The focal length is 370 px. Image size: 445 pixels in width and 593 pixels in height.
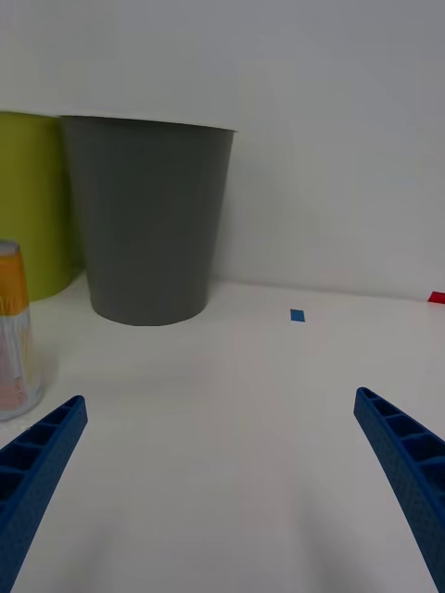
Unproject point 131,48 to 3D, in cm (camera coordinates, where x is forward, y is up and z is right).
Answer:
(48.7, 34.0, -11.8)

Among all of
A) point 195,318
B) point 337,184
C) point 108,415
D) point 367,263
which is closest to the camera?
point 108,415

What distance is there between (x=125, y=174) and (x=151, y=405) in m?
0.222

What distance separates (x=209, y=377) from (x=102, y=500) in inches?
6.04

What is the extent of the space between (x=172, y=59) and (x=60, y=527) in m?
0.536

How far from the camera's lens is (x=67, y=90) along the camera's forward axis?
51.6 centimetres

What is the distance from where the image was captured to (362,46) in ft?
1.505

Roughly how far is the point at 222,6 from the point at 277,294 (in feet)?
1.289

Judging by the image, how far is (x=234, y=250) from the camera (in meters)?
0.592

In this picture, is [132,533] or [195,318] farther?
[195,318]

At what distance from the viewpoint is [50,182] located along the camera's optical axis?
0.444 meters

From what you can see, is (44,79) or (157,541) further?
(44,79)

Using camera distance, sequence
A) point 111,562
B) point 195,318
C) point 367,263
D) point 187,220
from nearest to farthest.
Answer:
point 111,562, point 187,220, point 195,318, point 367,263

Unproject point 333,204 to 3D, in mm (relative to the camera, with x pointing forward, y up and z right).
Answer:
(545, 143, 172)

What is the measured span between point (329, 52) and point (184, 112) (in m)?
0.204

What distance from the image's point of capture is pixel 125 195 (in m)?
0.370

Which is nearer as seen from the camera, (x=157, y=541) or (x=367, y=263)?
(x=157, y=541)

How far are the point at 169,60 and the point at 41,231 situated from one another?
11.27 inches

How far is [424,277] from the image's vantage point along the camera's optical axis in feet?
1.900

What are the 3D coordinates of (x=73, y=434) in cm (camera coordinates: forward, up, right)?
(13.6, -5.1, -5.4)

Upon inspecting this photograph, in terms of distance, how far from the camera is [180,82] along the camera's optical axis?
19.59 inches

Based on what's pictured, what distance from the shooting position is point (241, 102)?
1.639 feet

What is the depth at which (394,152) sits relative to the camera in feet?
1.663
